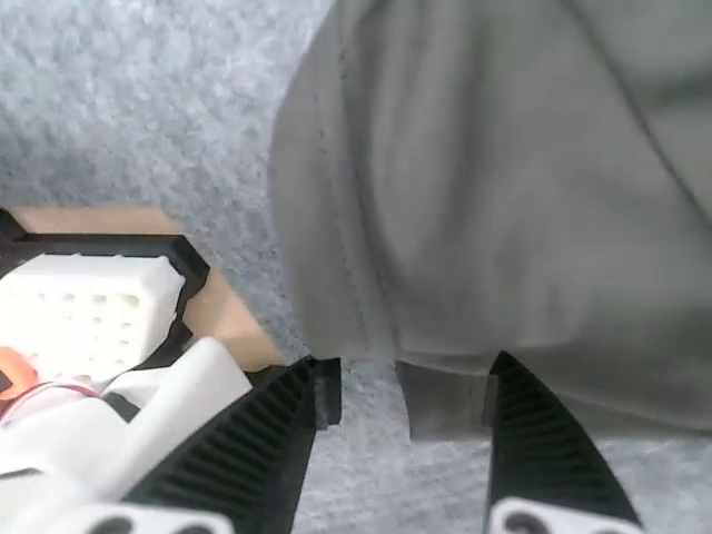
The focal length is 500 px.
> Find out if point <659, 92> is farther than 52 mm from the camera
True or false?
true
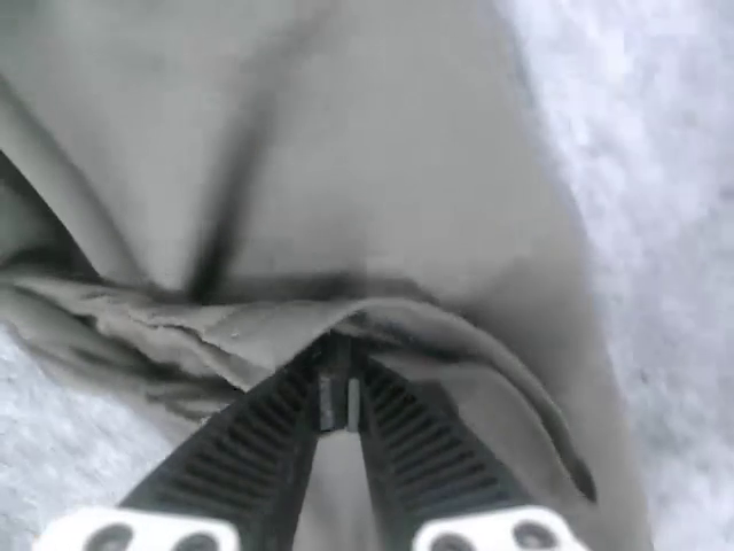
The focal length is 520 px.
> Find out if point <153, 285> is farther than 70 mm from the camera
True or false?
true
